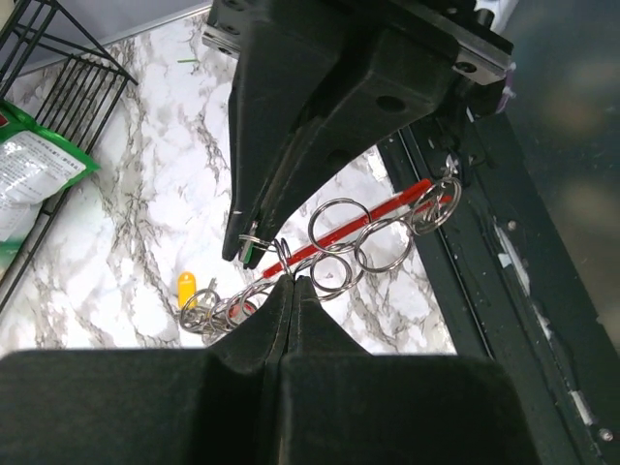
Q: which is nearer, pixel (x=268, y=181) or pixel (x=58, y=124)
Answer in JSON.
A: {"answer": "pixel (x=268, y=181)"}
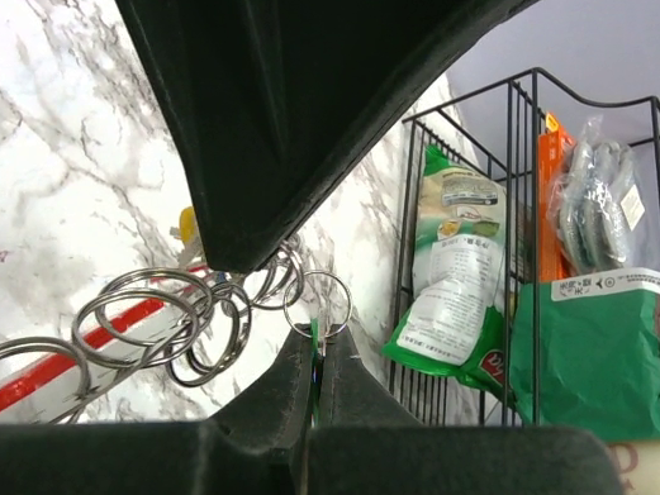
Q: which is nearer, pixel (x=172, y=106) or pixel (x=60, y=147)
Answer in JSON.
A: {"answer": "pixel (x=172, y=106)"}
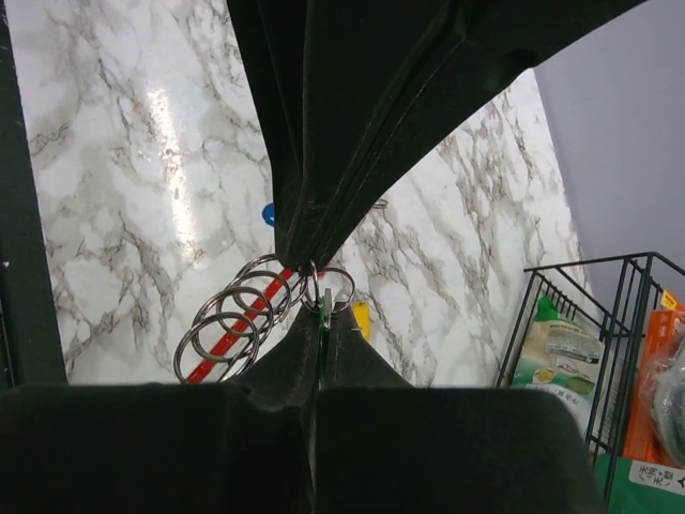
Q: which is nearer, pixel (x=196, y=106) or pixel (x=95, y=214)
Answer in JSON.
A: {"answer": "pixel (x=95, y=214)"}
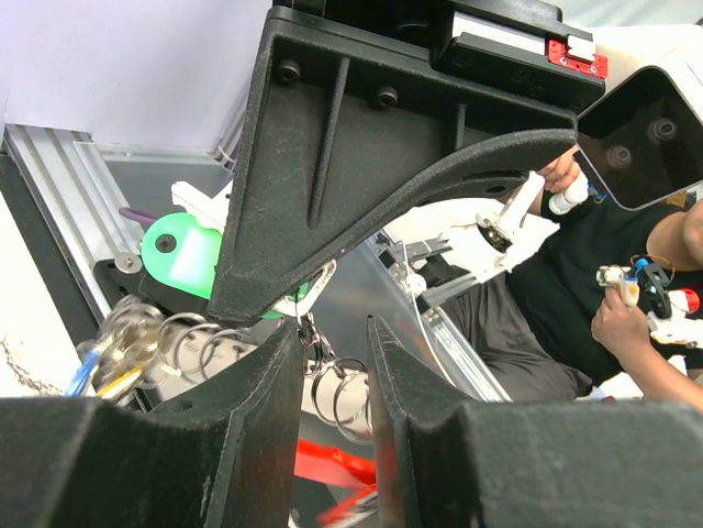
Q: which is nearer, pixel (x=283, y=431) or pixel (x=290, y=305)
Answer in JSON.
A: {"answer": "pixel (x=283, y=431)"}
